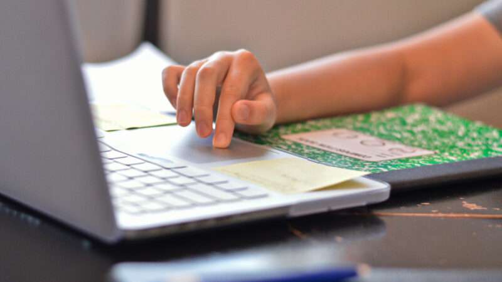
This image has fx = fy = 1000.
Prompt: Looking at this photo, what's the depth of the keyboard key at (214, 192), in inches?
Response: 25.5in.

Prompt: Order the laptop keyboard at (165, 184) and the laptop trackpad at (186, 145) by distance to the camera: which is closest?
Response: Should be the laptop keyboard.

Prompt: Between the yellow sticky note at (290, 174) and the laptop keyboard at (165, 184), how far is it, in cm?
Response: roughly 9.8cm

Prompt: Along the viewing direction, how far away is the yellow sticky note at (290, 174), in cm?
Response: Estimated at 70.5cm.

